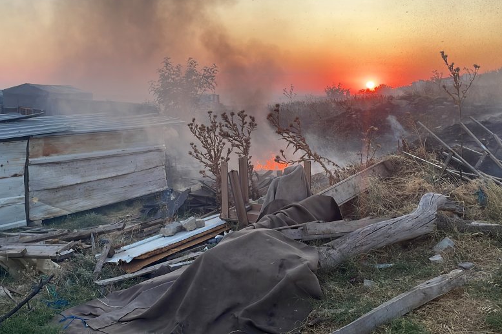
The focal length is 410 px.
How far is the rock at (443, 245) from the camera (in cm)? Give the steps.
Endpoints: (432, 249), (454, 242)
True size ~ 28.9 cm
Size in pixels = sqrt((454 - 432)**2 + (249 - 242)**2) = 23 px
Depth = focal length * true size / size in pixels = 410 * 28.9 / 23 = 515.2 cm
